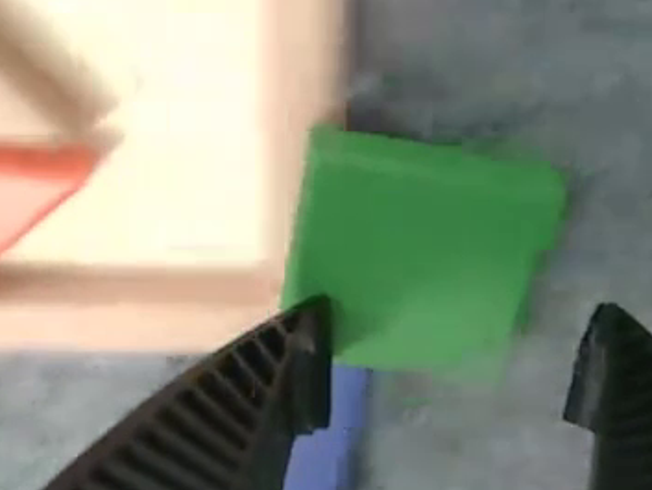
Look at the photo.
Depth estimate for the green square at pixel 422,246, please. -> 12.4 cm
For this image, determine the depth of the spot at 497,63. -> 11.6 cm
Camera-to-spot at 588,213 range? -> 12.9 cm
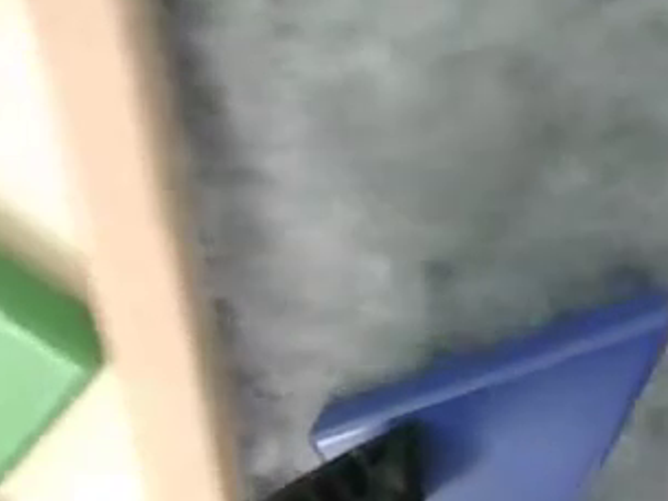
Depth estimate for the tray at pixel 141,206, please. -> 10.6 cm
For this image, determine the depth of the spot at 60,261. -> 12.0 cm
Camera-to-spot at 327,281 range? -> 11.6 cm
